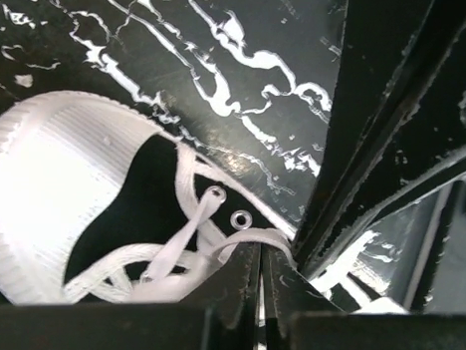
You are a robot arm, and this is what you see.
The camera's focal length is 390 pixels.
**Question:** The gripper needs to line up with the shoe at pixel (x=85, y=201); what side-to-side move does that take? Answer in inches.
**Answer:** 2.7 in to the left.

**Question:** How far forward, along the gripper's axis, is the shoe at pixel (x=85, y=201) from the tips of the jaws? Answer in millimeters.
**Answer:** 10 mm.

